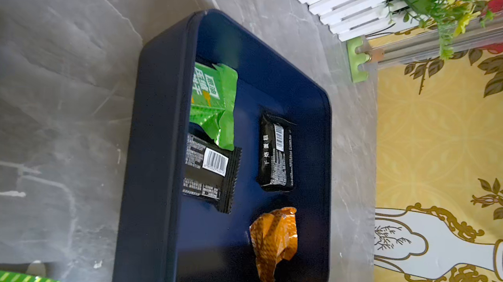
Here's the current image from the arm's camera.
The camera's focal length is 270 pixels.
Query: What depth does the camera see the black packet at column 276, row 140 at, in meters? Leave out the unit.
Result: 0.277
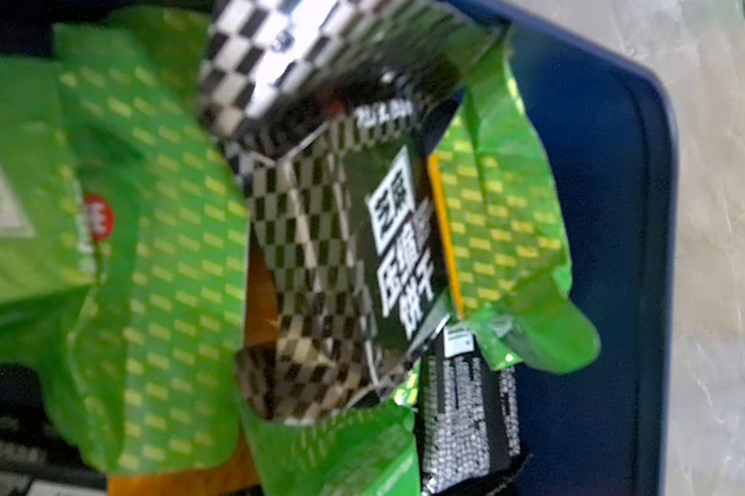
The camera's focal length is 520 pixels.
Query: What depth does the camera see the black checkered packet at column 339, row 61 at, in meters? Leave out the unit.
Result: 0.078
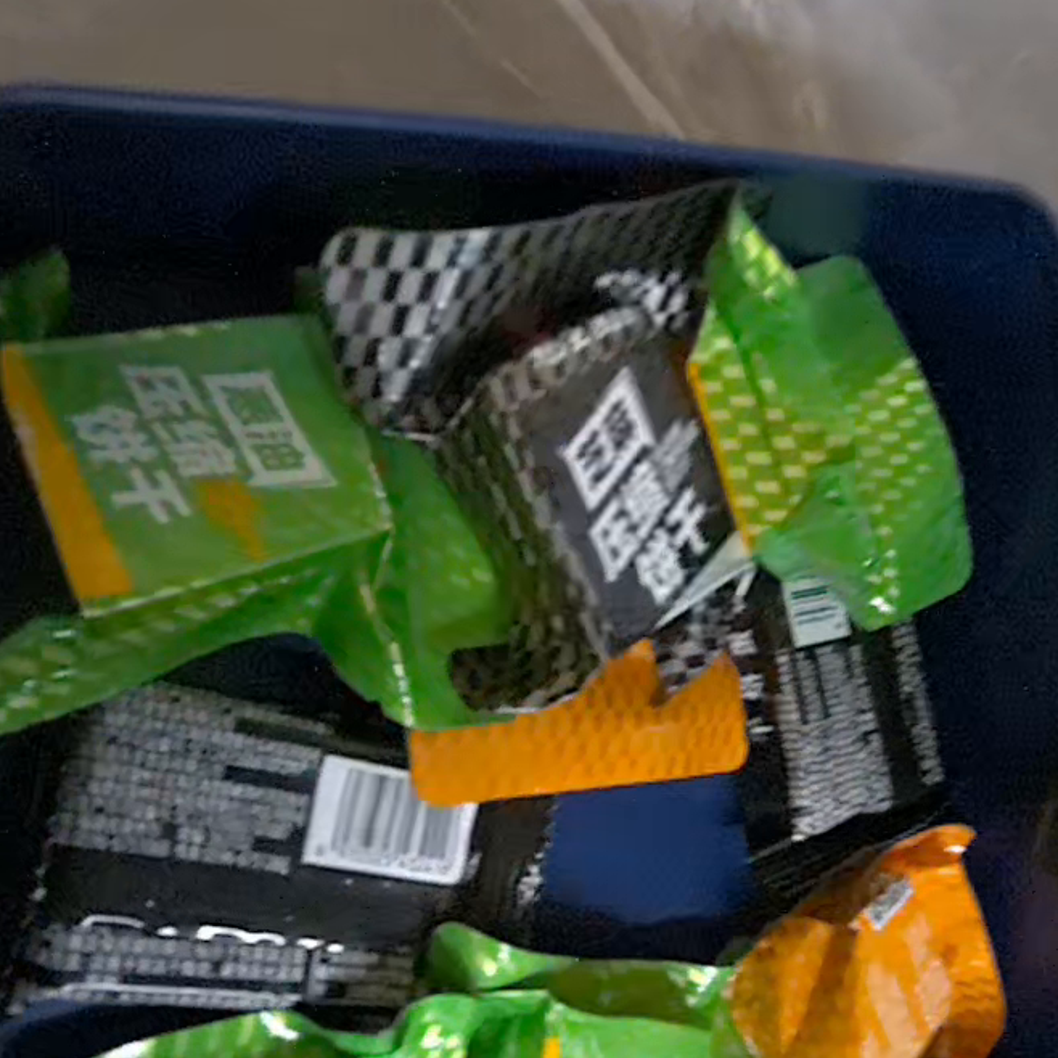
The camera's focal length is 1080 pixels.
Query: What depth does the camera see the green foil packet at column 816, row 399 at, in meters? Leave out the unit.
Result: 0.177
